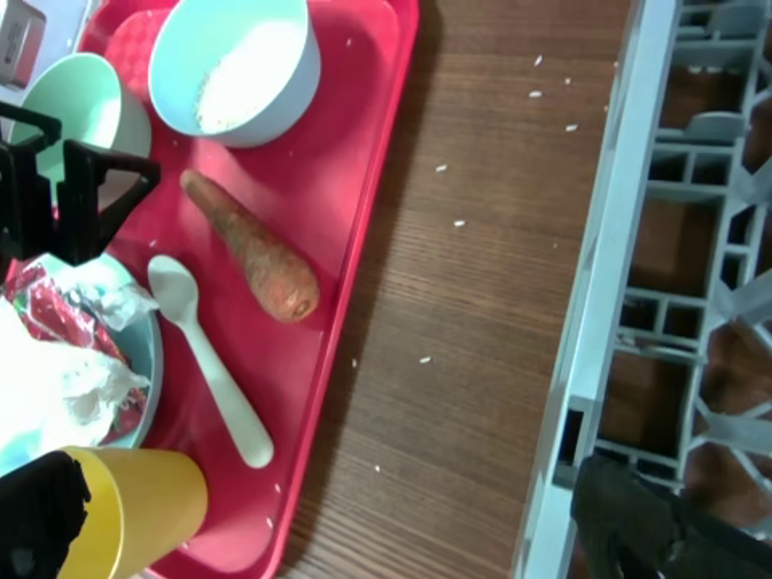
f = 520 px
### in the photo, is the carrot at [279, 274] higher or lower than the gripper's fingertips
In the photo, the carrot at [279, 274] appears higher than the gripper's fingertips.

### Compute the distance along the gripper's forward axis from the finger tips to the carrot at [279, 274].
Looks like 19.8 cm.

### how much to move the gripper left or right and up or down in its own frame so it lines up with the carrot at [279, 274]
You'd move 2.8 cm left and 4.3 cm down.

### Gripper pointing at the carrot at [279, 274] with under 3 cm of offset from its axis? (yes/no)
no

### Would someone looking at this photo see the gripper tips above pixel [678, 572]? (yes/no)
Yes.

